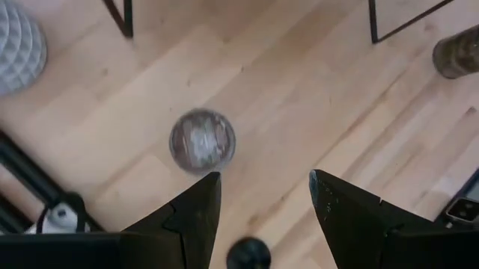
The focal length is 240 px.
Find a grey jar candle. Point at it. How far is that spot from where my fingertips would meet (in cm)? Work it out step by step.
Where the fingertips would meet: pixel (263, 179), depth ≈ 11.0 cm
Grey jar candle: pixel (203, 140), depth ≈ 27.9 cm
Forward = object depth − fingertip depth = 27.9 − 11.0 = 16.9 cm
Right of the fingertips ≈ -5.4 cm
Down from the fingertips ≈ -1.5 cm
Straight-line distance = √(forward² + right² + down²) = √(16.9² + (-5.4)² + (-1.5)²) = 17.8 cm
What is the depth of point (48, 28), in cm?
33.2
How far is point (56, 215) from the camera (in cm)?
30.5
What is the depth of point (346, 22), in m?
0.412
